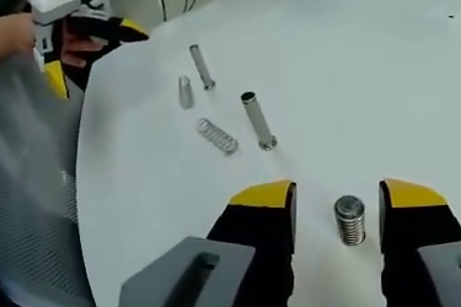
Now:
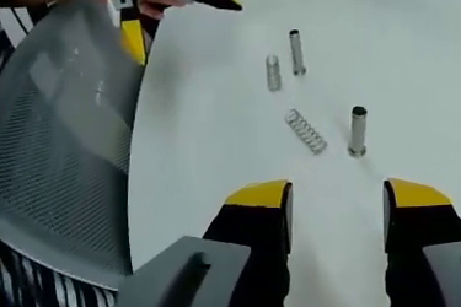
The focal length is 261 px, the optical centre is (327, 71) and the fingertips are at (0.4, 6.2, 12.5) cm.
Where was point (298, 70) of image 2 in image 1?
[207, 85]
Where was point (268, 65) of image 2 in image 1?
[181, 87]
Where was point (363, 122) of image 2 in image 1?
[257, 108]
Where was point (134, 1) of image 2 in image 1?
[56, 48]
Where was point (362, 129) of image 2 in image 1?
[260, 117]
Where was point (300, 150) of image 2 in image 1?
[215, 154]
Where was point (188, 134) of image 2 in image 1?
[120, 166]
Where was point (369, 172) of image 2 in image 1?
[282, 161]
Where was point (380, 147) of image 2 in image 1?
[290, 135]
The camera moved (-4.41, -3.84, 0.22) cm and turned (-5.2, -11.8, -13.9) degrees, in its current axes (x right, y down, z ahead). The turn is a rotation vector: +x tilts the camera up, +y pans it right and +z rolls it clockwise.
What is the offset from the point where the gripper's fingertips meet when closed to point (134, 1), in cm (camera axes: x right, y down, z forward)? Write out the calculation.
Match in image 1: (56, 48)
Lens distortion: too large to triangulate
Depth by eye ~ 21.7 cm
Right of the camera ~ -20.8 cm
Down from the camera ~ -7.5 cm
From the fingertips = (right, down, depth) - fingertips = (-20.8, -7.5, 21.7) - (0.4, 6.2, 12.5) = (-21.2, -13.7, 9.2) cm
Between the fingers? no
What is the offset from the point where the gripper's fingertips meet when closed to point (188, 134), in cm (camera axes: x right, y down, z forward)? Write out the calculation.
Match in image 1: (120, 166)
Lens distortion: too large to triangulate
Depth by eye ~ 24.9 cm
Right of the camera ~ -15.1 cm
Down from the camera ~ 6.9 cm
From the fingertips = (right, down, depth) - fingertips = (-15.1, 6.9, 24.9) - (0.4, 6.2, 12.5) = (-15.5, 0.7, 12.4) cm
Between the fingers? no
